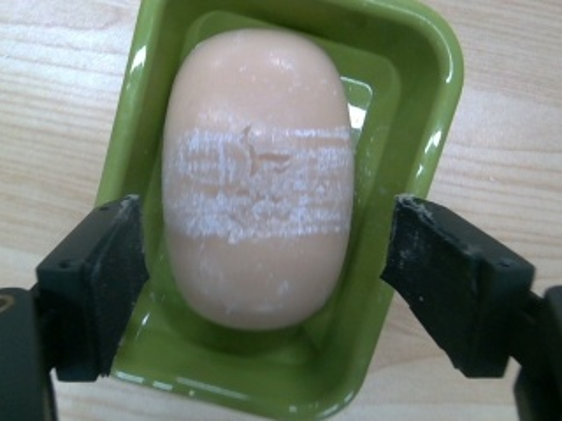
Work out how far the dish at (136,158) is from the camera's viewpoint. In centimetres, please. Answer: 10.7 centimeters.
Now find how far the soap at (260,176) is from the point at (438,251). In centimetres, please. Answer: 4.0 centimeters.
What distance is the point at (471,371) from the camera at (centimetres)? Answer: 7.5 centimeters.
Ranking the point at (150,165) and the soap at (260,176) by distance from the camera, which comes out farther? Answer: The point at (150,165).
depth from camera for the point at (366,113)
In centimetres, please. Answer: 12.9 centimeters.
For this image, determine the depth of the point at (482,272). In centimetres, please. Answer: 7.2 centimeters.
